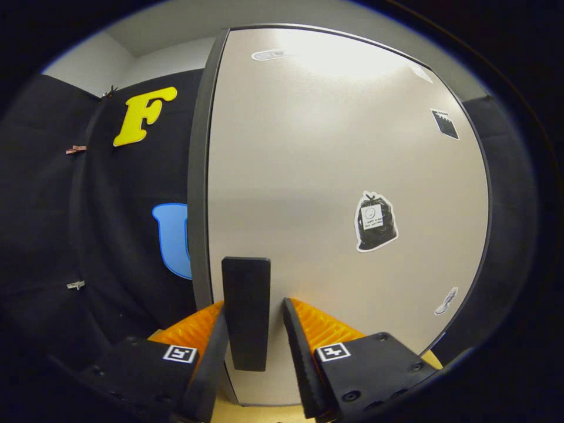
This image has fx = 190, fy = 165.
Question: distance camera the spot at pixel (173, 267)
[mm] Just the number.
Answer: 555

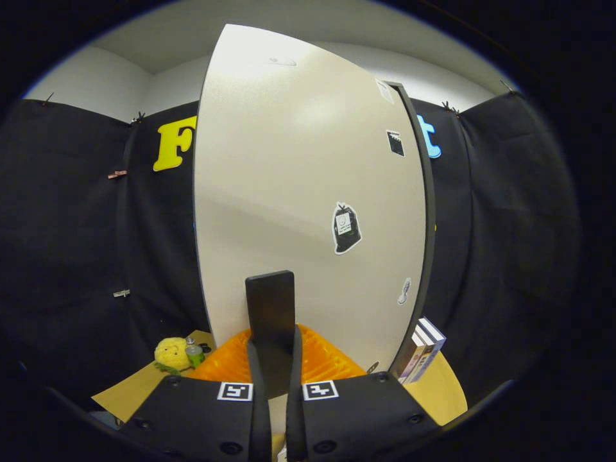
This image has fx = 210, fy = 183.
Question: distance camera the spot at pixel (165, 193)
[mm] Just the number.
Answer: 750

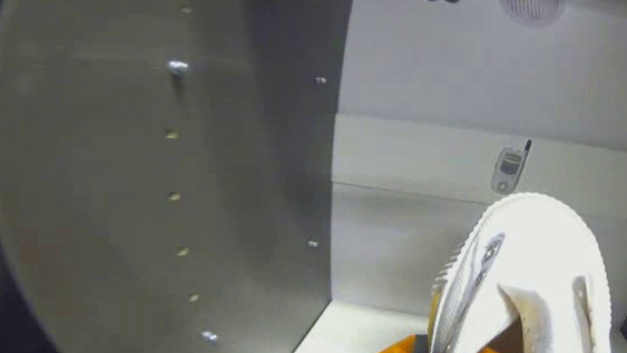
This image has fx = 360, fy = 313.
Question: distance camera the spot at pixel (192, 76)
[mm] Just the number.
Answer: 167

